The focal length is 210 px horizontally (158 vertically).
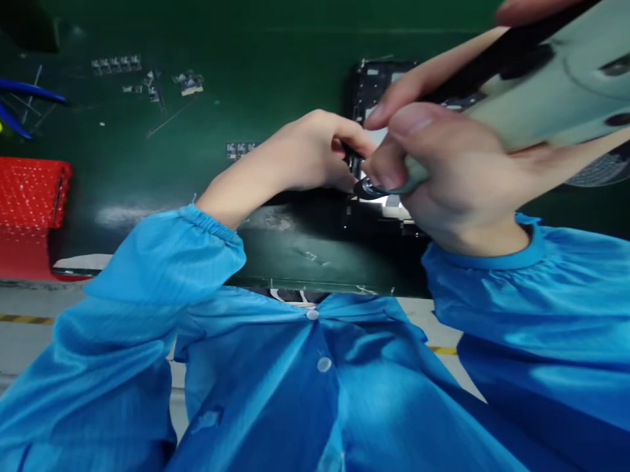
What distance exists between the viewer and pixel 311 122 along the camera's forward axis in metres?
0.167

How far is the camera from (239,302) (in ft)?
1.154

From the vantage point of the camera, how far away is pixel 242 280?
22.2 centimetres

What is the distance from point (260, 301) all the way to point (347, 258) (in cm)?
19.9

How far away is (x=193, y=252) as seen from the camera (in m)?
0.125

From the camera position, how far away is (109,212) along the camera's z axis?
0.551 feet

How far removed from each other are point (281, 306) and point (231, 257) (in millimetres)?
243

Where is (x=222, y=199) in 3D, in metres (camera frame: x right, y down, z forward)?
(-0.064, -0.036, 0.138)

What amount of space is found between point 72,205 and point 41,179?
0.043m

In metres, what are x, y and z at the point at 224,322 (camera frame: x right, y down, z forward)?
(-0.151, 0.206, 0.339)

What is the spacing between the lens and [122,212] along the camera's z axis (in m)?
0.174

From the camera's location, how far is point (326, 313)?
377 mm

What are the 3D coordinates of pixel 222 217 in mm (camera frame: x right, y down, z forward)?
(-65, -19, 140)

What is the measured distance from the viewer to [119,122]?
0.168m

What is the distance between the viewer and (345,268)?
0.866 ft
